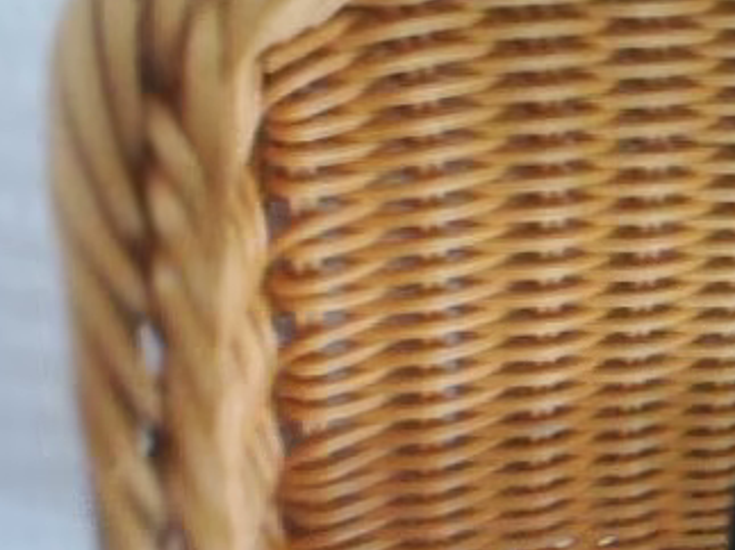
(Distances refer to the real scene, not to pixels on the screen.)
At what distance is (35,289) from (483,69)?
0.295ft

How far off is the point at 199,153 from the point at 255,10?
0.056ft

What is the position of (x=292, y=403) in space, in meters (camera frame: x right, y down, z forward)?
(-0.014, 0.024, 0.214)

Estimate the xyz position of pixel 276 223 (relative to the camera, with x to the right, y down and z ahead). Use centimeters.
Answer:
(-1.6, -0.9, 20.3)

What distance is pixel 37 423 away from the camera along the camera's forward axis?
0.223m

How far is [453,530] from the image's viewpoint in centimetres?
23.4

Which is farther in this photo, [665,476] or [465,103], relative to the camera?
[665,476]

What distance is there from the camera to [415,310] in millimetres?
216

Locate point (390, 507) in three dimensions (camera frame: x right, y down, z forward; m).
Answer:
(0.004, 0.046, 0.228)

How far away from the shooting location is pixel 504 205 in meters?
0.215

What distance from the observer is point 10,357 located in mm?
217

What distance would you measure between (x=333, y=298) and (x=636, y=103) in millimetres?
66

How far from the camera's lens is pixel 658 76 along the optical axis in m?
0.217

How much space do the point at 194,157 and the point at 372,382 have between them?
0.093 m

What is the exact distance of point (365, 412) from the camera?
21.9 centimetres

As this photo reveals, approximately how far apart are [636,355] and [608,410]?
0.041 feet

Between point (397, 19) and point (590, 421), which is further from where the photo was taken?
point (590, 421)

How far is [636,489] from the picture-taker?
0.243 m

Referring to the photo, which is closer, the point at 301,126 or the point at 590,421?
the point at 301,126

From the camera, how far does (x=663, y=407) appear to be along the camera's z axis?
0.788 ft
